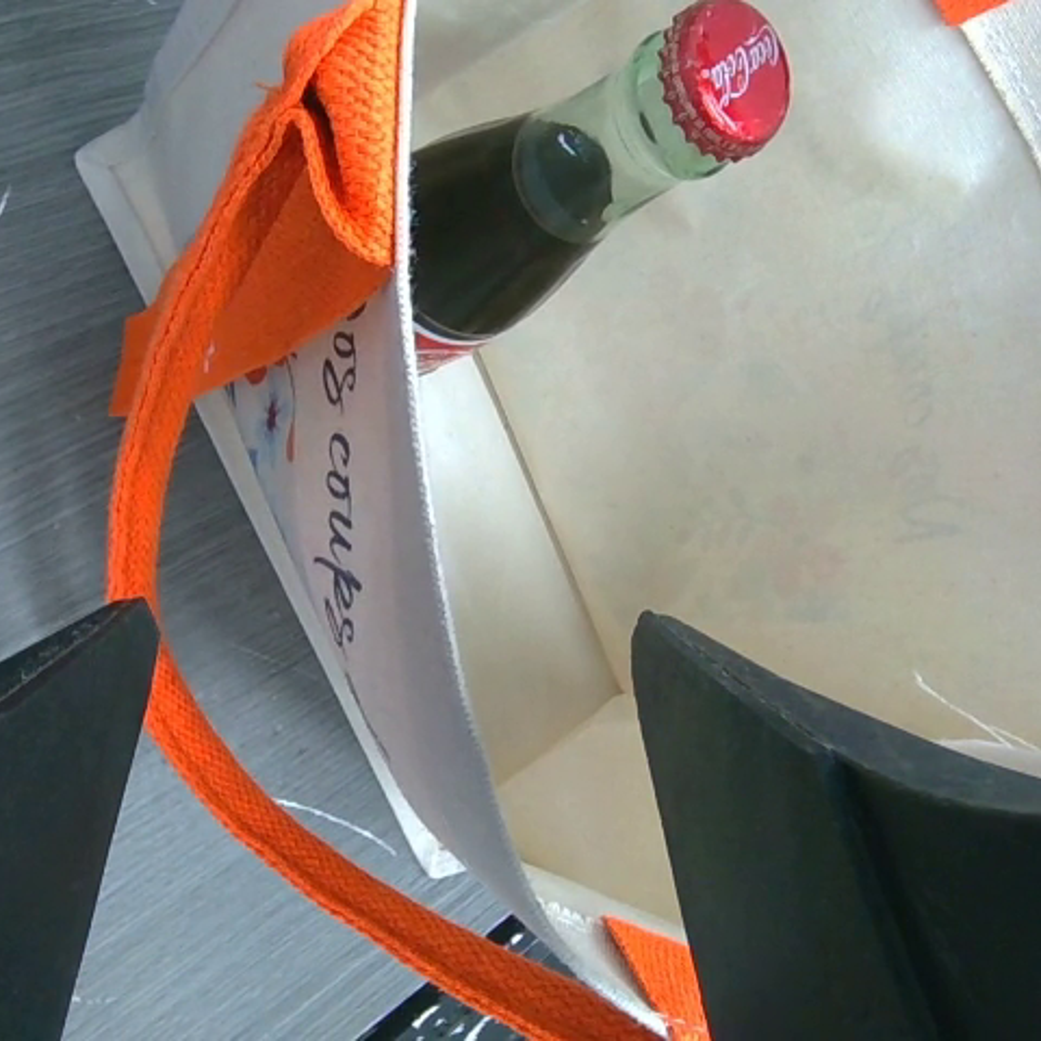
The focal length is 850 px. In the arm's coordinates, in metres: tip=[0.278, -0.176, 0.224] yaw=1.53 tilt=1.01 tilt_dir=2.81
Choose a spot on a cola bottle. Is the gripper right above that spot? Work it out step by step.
Cola bottle: at (521, 194)
Where the gripper would land: (391, 621)
Error right in the image ≈ 0.038 m
Error up in the image ≈ 0.093 m
Image right, in the arm's axes = (cos(yaw), sin(yaw)) = (cos(1.53), sin(1.53)) = (0.041, 0.999)
Image up, in the arm's axes = (-sin(yaw), cos(yaw)) = (-0.999, 0.041)
Move = error right * image right + error up * image up = 0.038 * (0.041, 0.999) + 0.093 * (-0.999, 0.041) = (-0.091, 0.042) m
New position = tip + move = (0.278, -0.176) + (-0.091, 0.042) = (0.187, -0.134) m
Distance to move = sqrt((-0.091)^2 + 0.042^2) = 0.100 m
Lined up (within 0.02 m)? 0.100 >= 0.02, so no
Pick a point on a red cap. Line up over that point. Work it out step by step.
Red cap: at (723, 70)
Where the gripper would land: (391, 621)
Error right in the image ≈ 0.045 m
Error up in the image ≈ 0.096 m
Image right, in the arm's axes = (cos(yaw), sin(yaw)) = (cos(1.53), sin(1.53)) = (0.041, 0.999)
Image up, in the arm's axes = (-sin(yaw), cos(yaw)) = (-0.999, 0.041)
Move = error right * image right + error up * image up = 0.045 * (0.041, 0.999) + 0.096 * (-0.999, 0.041) = (-0.094, 0.049) m
New position = tip + move = (0.278, -0.176) + (-0.094, 0.049) = (0.184, -0.127) m
Distance to move = sqrt((-0.094)^2 + 0.049^2) = 0.106 m
Lined up already (within 0.02 m)? 0.106 >= 0.02, so no
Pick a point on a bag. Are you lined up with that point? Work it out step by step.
Bag: at (786, 428)
Where the gripper would land: (391, 621)
Error right in the image ≈ 0.198 m
Error up in the image ≈ 0.065 m
Image right, in the arm's axes = (cos(yaw), sin(yaw)) = (cos(1.53), sin(1.53)) = (0.041, 0.999)
Image up, in the arm's axes = (-sin(yaw), cos(yaw)) = (-0.999, 0.041)
Move = error right * image right + error up * image up = 0.198 * (0.041, 0.999) + 0.065 * (-0.999, 0.041) = (-0.057, 0.200) m
New position = tip + move = (0.278, -0.176) + (-0.057, 0.200) = (0.221, 0.024) m
Distance to move = sqrt((-0.057)^2 + 0.200^2) = 0.208 m
Lined up (within 0.02 m)? 0.208 >= 0.02, so no
